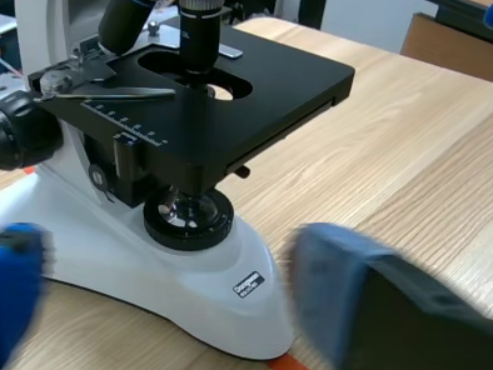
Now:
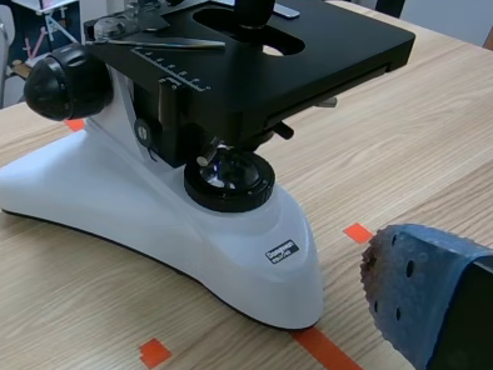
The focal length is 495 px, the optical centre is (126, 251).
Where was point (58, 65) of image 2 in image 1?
[3, 116]
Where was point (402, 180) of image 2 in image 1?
[350, 193]
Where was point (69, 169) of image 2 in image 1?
[24, 217]
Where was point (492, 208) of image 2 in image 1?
[435, 213]
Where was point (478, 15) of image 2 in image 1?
[391, 18]
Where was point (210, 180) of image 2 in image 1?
[171, 220]
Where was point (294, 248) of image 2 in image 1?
[260, 279]
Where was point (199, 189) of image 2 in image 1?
[160, 230]
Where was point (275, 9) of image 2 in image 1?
[219, 51]
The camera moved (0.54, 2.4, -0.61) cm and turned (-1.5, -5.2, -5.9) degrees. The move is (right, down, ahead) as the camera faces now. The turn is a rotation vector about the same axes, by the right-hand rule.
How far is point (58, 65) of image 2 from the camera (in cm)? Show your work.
In image 1: (3, 116)
Lens distortion: small
With the camera's turn undone = (3, 116) rotated by (1.5, 5.2, 5.9) degrees = (64, 95)
Parallax in y = 95 − 65 = 30 px
Pixels from centre = 95 − 251 = -156 px
Depth = (focal length × move down − pixels from centre × move ahead) / parallax = (495 × 2.4 − (-156) × (-0.61)) / 30 = (1188 − 95.16) / 30 = 1092.84 / 30 = 36.4 cm
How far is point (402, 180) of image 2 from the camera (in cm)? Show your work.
In image 1: (350, 193)
Lens distortion: small
With the camera's turn undone = (350, 193) rotated by (1.5, 5.2, 5.9) degrees = (413, 204)
Parallax in y = 204 − 180 = 24 px
Pixels from centre = 204 − 251 = -47 px
Depth = (focal length × move down − pixels from centre × move ahead) / parallax = (495 × 2.4 − (-47) × (-0.61)) / 24 = (1188 − 28.67) / 24 = 1159.33 / 24 = 48.3 cm
